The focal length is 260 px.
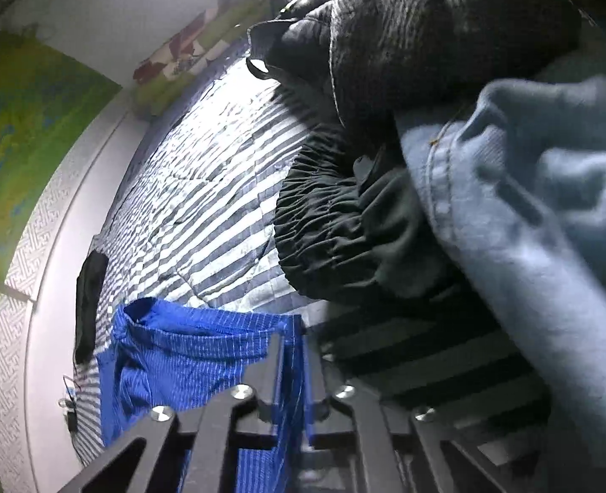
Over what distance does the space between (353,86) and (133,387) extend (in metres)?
0.290

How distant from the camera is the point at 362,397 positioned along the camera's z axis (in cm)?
7.0

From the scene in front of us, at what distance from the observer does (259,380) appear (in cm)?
8.2

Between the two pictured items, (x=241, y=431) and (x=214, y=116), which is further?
(x=214, y=116)

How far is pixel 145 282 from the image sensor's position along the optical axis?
11.41 inches

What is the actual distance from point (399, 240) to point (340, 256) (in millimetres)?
23

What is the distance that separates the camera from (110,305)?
386mm

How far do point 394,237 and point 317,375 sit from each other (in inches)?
2.12

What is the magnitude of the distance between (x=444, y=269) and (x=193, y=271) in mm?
204

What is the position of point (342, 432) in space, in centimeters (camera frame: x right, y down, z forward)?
(1.2, 5.2, 5.9)

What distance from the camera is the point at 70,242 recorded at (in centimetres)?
74.9

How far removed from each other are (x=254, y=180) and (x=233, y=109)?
197mm

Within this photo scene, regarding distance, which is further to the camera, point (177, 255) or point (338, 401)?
point (177, 255)

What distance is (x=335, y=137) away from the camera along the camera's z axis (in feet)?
0.439

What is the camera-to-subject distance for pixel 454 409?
0.239 feet

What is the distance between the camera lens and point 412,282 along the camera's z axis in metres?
0.074

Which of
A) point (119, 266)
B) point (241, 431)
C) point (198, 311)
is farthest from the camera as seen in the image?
point (119, 266)

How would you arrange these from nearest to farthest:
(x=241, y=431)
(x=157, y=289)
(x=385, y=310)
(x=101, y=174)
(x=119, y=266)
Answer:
1. (x=241, y=431)
2. (x=385, y=310)
3. (x=157, y=289)
4. (x=119, y=266)
5. (x=101, y=174)

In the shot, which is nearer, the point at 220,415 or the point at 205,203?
the point at 220,415

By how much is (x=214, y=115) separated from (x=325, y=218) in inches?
14.90

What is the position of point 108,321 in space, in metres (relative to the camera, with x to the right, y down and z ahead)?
(-0.366, 0.131, 0.372)

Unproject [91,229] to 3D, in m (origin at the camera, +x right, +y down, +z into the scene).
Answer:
(-0.922, -0.103, 0.865)

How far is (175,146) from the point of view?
18.30 inches
